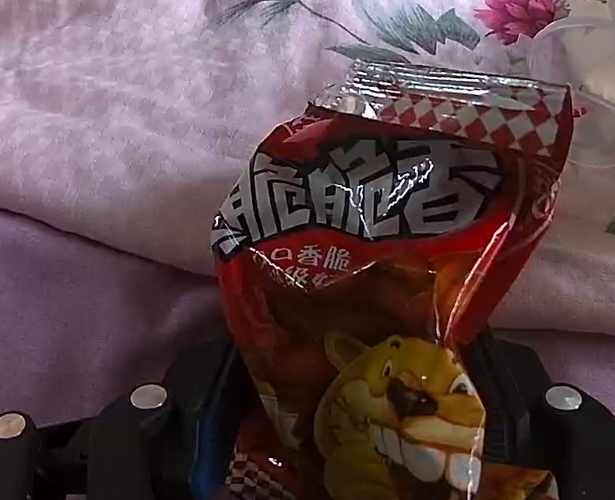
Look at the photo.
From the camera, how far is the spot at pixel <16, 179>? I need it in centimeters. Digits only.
13.5
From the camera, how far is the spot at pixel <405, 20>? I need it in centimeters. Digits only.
19.4
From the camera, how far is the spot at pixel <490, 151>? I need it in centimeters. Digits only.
8.4
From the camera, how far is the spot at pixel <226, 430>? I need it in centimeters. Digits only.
8.6
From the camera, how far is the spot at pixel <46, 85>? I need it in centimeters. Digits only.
16.0
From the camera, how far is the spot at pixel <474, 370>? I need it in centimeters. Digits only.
8.9
